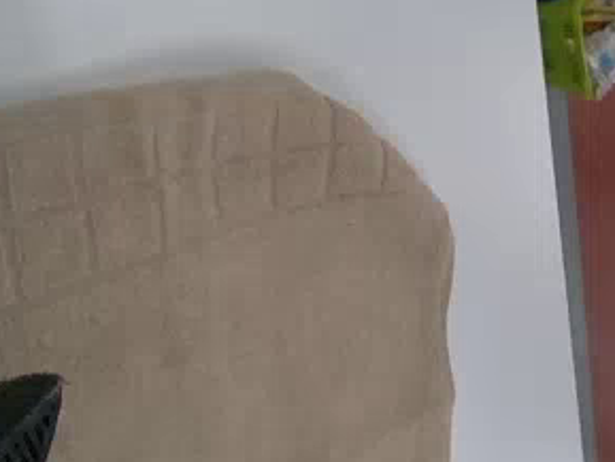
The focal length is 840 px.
Operator: What's the camera depth reading for point 309,160? Give it in centimeters.
Robot: Roughly 39.5 cm.
Operator: How far is point 150,205 located from point 171,62? Give it in centimeters.
Robot: Around 5.8 cm.
Operator: Guess how far point 150,205 is from the lens. Give it in centimeters.
Robot: The camera is 34.1 cm from point 150,205.
Operator: Find the depth of point 171,62. Give it in centimeters.
Robot: I'd say 34.2 cm.
Operator: How far is point 567,224 from where the picture was taken? Give it in centimeters.
Robot: I'd estimate 240.9 cm.
Operator: Report the depth value at point 509,250. Give it in centimeters.
Robot: It's about 55.5 cm away.
Operator: How far is point 567,224 away from point 113,371? Give it in centimeters.
Robot: Straight line: 223.3 cm.
